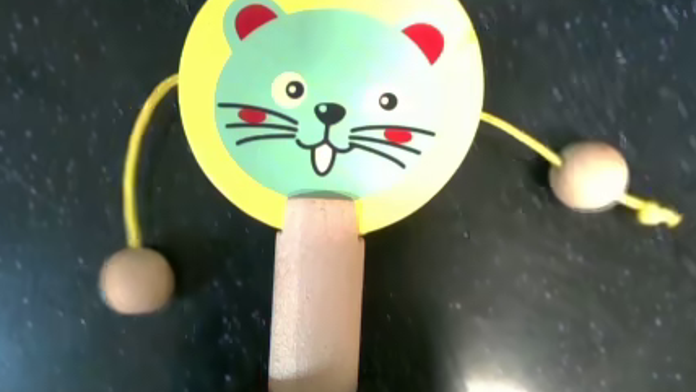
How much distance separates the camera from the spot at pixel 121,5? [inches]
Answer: 3.8 in, roughly.
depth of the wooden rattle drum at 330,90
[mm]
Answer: 85 mm or so.
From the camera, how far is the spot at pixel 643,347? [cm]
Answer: I'd estimate 9.9 cm.
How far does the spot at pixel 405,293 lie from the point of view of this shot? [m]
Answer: It's roughly 0.097 m from the lens.
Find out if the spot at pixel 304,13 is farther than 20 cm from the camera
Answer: No
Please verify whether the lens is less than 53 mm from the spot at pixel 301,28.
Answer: No
